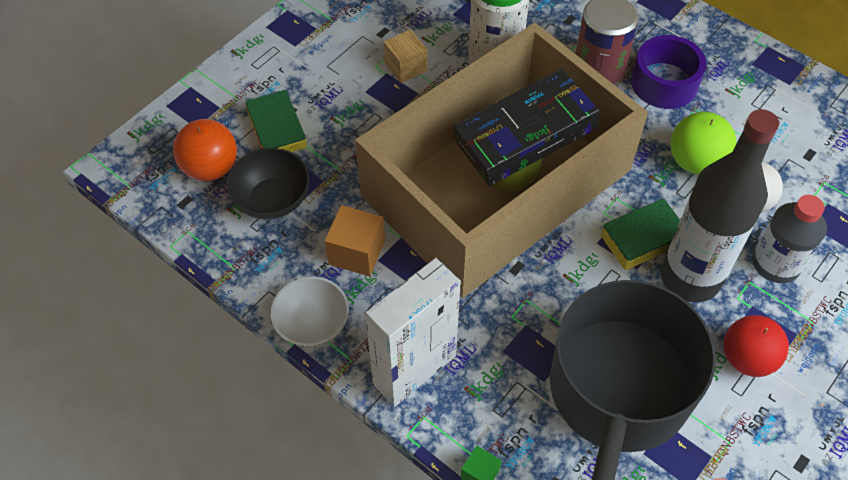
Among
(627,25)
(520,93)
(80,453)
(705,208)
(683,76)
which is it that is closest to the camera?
(705,208)

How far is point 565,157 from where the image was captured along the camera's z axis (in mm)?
1287

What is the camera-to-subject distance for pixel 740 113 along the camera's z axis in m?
1.33

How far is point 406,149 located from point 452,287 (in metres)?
0.30

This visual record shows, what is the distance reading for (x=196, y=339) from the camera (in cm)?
198.3

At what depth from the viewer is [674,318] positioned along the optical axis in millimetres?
1098

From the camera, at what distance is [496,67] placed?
1.24m

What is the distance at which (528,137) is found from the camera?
3.793 ft

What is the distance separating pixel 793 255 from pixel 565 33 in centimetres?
48.4

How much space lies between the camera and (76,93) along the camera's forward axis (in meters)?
2.34

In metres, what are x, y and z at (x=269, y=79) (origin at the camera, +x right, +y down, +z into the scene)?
(-0.220, -0.228, 1.366)

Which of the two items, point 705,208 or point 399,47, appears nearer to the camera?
point 705,208

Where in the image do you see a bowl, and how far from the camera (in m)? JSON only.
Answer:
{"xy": [268, 183], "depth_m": 1.264}

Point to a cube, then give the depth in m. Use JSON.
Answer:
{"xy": [405, 56], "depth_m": 1.329}

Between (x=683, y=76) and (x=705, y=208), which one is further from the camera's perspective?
(x=683, y=76)

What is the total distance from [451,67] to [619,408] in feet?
1.82

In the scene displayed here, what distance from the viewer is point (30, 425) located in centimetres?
188.4

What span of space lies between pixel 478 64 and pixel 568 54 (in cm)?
11.7

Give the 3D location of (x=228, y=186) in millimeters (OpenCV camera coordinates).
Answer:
(-248, -68, 1219)
